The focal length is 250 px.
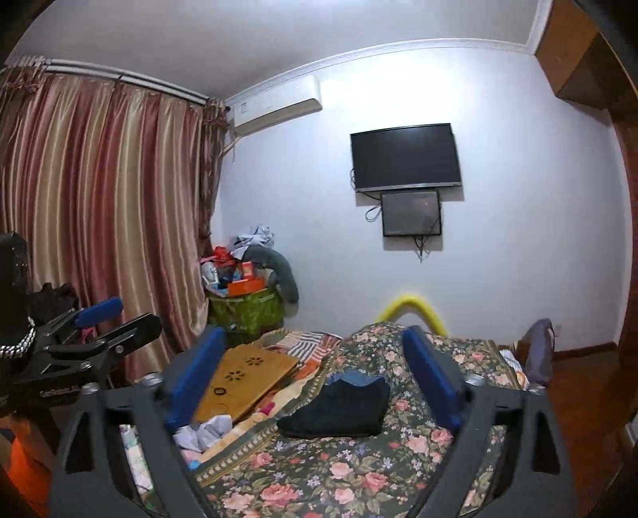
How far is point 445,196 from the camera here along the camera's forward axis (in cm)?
140.2

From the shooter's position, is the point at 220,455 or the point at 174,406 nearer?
the point at 174,406

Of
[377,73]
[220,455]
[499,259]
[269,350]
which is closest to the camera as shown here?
[220,455]

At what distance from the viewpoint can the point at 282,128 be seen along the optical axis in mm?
1859

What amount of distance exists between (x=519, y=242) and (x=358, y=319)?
1.32 meters

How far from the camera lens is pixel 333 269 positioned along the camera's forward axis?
1.83 metres

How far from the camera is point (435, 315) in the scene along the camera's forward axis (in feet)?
5.03

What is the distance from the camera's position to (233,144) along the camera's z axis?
2111mm

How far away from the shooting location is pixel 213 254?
7.092 feet

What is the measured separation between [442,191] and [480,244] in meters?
0.43

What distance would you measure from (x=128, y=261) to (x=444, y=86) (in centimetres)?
250.5

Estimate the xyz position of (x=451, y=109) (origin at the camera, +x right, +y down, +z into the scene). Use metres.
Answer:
(0.973, -1.078, 1.254)

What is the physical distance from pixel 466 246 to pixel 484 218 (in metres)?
0.22

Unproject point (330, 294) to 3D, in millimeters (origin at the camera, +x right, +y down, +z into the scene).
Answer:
(141, 230, 1868)

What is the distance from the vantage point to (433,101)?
51.06 inches

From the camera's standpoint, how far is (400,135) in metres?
1.41

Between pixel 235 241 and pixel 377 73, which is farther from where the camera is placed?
pixel 235 241

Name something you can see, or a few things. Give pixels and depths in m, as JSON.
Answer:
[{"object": "denim", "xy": [359, 377], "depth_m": 0.730}, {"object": "wooden lap tray", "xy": [243, 379], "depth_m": 0.832}]
